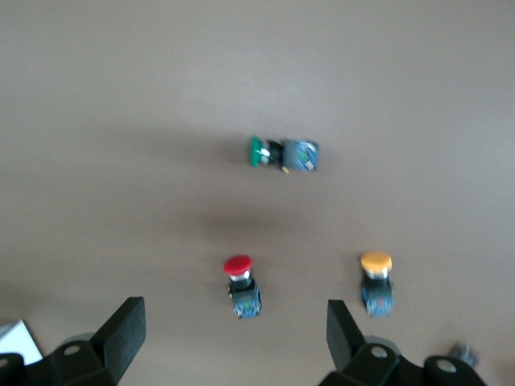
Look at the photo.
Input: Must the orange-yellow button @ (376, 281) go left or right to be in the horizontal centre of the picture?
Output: Left.
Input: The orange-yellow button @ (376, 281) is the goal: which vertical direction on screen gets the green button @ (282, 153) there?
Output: Down.
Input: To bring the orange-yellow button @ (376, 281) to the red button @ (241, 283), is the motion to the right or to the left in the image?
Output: Left.
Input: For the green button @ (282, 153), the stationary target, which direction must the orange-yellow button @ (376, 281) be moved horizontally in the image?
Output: Left.
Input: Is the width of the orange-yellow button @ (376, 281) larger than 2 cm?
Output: Yes.
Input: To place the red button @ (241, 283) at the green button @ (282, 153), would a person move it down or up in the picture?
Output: Up.
